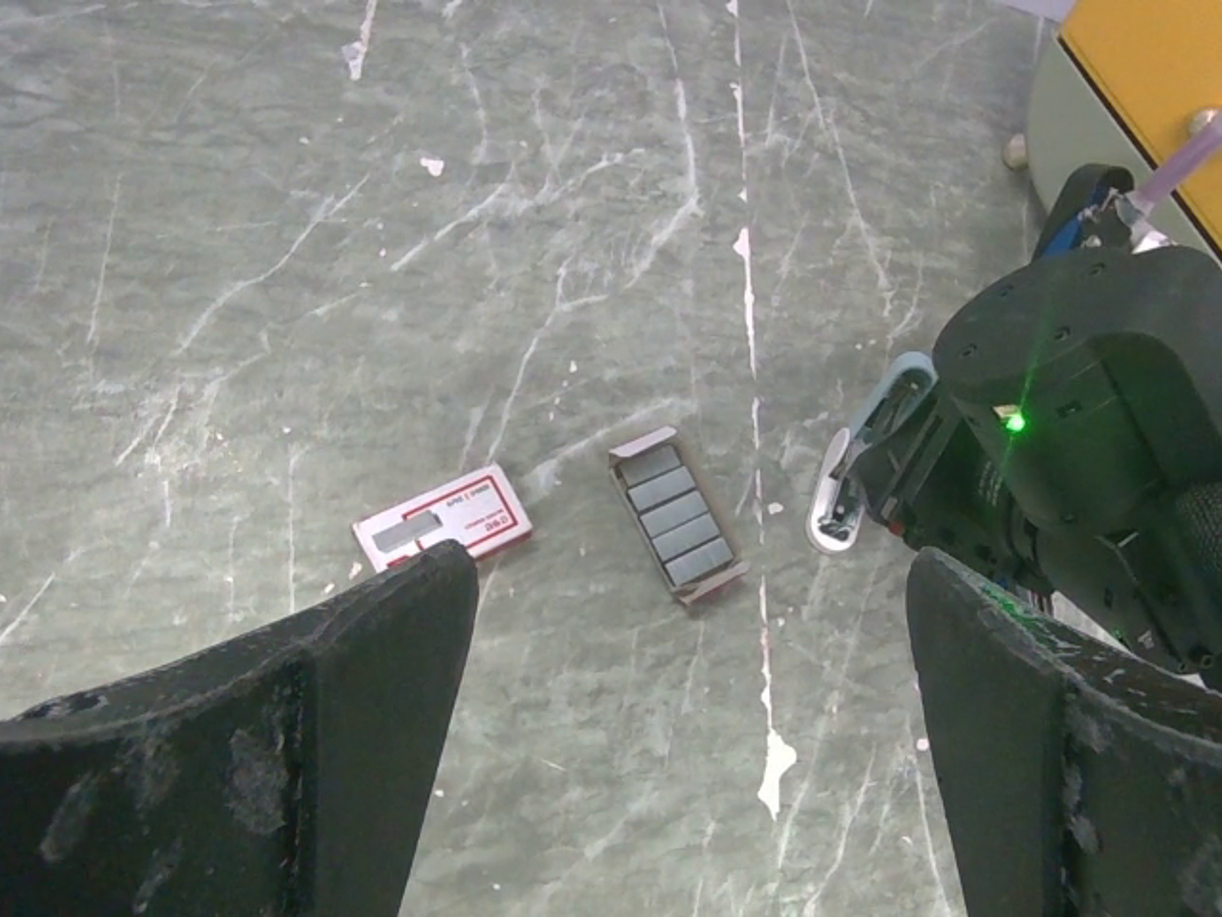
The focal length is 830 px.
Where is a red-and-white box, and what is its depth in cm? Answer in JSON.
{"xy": [468, 511], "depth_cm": 36.9}
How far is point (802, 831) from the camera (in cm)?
38.4
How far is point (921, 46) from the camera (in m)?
0.61
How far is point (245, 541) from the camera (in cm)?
35.0
